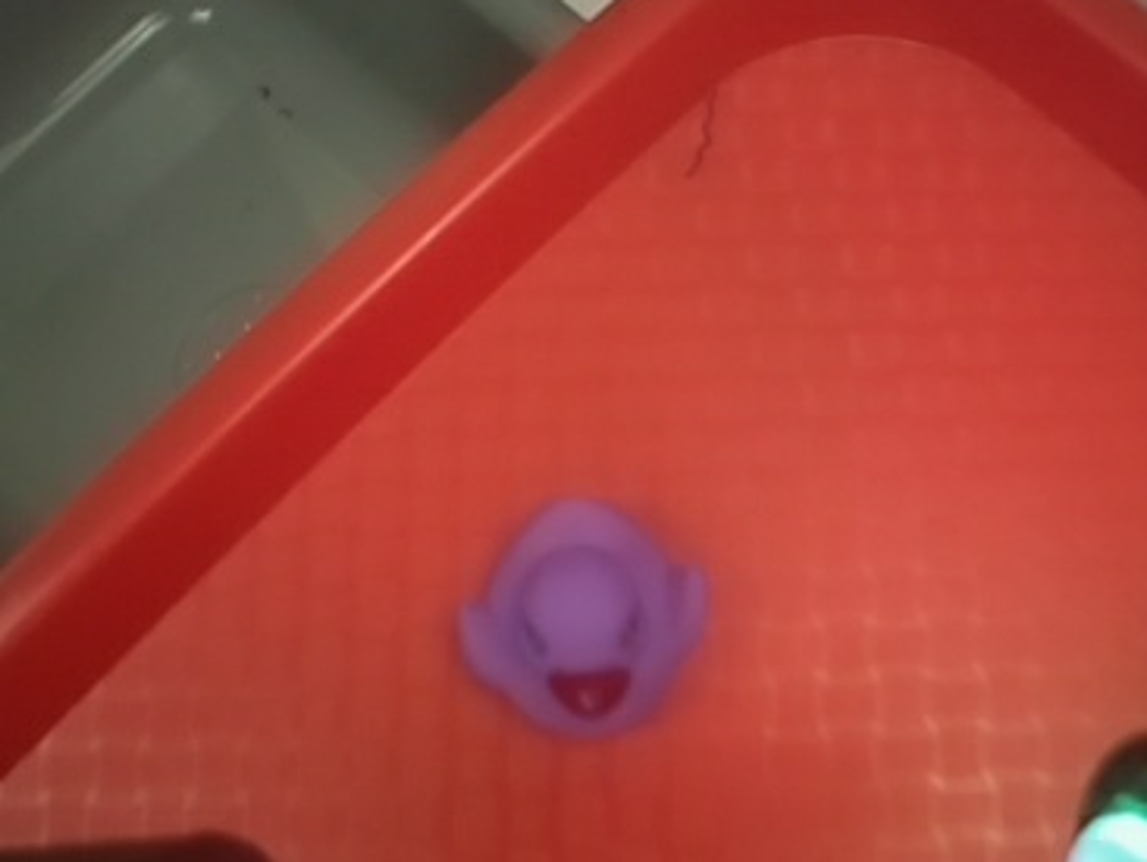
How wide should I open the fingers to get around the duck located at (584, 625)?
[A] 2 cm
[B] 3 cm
B
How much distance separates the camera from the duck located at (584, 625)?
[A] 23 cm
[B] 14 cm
B
